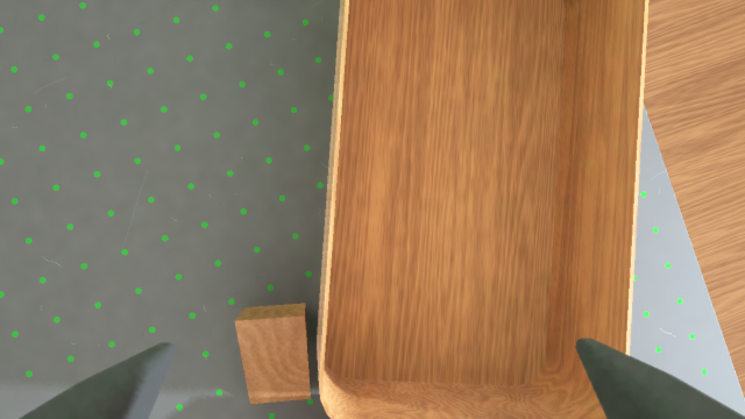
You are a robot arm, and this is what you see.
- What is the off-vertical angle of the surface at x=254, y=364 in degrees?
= 48
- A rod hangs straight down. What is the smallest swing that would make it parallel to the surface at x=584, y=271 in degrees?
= 0
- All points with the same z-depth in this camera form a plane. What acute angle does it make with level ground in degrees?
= 6
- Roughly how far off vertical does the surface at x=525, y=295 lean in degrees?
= 90
